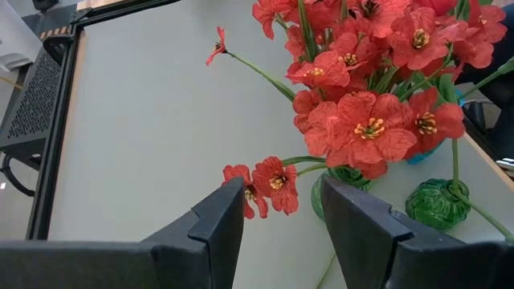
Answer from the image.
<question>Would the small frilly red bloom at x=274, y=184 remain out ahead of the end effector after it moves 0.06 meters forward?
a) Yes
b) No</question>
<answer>b</answer>
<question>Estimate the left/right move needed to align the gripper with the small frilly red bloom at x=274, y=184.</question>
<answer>0.002 meters left</answer>
